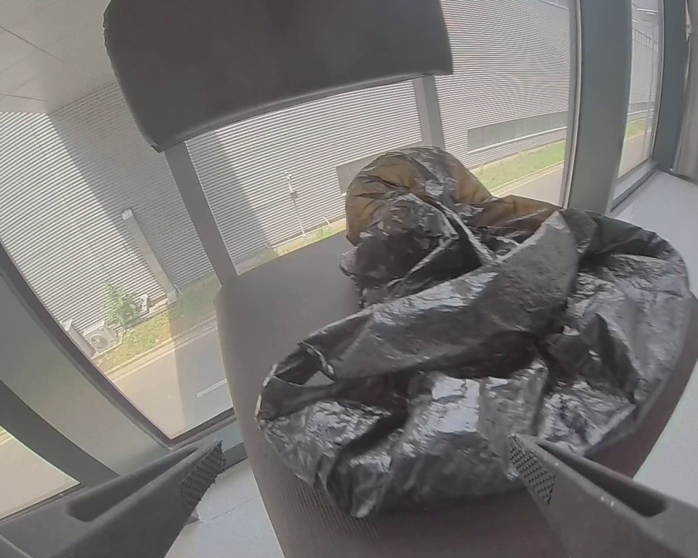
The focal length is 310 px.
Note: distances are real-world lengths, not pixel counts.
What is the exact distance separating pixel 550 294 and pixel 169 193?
0.46 m

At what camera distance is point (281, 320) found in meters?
0.26

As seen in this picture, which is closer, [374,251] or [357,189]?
[374,251]

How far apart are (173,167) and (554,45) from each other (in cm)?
102.8

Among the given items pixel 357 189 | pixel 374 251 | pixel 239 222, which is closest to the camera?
pixel 374 251

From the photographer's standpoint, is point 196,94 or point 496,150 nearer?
point 196,94

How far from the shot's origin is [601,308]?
0.513ft

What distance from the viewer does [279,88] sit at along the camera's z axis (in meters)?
0.28

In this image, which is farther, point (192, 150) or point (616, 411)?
point (192, 150)

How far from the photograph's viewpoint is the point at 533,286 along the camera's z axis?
15.6 cm

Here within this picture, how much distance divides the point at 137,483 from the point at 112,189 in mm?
437

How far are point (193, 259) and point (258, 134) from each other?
225 millimetres

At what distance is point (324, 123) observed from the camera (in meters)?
0.38

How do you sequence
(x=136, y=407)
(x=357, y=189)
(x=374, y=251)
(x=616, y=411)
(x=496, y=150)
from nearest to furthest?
(x=616, y=411) → (x=374, y=251) → (x=357, y=189) → (x=136, y=407) → (x=496, y=150)

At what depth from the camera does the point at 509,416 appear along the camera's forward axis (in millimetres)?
119

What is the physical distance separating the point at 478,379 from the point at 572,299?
9.8 cm

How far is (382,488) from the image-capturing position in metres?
0.11

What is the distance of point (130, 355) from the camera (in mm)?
457

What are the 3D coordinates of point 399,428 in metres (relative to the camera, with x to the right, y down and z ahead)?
(0.023, 0.068, 0.130)

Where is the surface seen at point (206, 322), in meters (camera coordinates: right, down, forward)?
(-0.250, 0.075, 0.509)

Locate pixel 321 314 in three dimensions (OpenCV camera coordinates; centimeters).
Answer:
(-2.3, 2.9, 25.7)

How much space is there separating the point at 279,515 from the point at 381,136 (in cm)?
44.6

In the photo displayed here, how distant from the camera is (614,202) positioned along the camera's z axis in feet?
3.61
